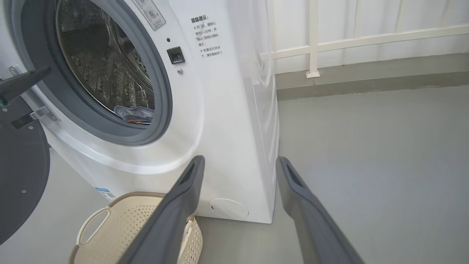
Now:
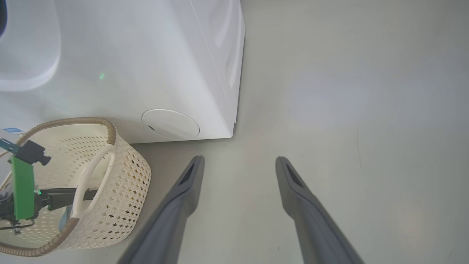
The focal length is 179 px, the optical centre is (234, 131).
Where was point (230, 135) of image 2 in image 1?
[270, 221]
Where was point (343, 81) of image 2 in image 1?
[359, 185]
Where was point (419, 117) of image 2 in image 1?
[421, 224]
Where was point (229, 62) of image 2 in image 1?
[271, 164]
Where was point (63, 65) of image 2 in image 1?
[179, 168]
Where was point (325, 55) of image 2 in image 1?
[343, 161]
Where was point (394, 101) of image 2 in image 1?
[401, 207]
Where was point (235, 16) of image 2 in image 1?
[275, 127]
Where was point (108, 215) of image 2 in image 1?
out of view
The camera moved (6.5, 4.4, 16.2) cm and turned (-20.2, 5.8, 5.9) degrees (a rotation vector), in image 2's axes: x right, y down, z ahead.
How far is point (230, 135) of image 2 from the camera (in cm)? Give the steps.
In image 1: (270, 221)
Lens distortion: small
Without the rotation = (270, 221) rotated by (20.2, -5.8, -5.9) degrees = (254, 148)
Disparity in x = 254 − 230 = 24 px
Pixels from centre = 254 − 234 = 20 px
Depth = (focal length × move right − pixels from centre × move ahead) / disparity = (179 × 6.5 − 20 × 16.2) / 24 = (1163.5 − 324) / 24 = 839.5 / 24 = 35.0 cm
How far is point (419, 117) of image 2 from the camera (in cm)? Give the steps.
In image 1: (421, 224)
Lens distortion: too large to triangulate
Estimated depth ≈ 30.7 cm
